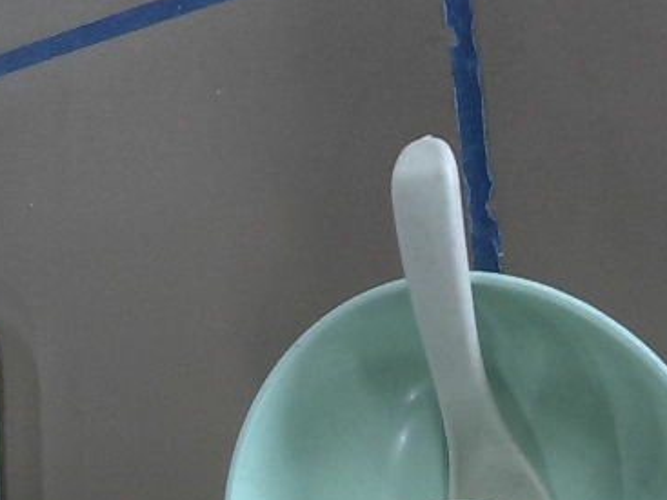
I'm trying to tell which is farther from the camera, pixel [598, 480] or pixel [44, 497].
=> Pixel [44, 497].
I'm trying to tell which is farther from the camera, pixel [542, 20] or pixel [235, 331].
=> Pixel [235, 331].
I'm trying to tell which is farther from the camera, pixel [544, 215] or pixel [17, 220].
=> Pixel [17, 220].
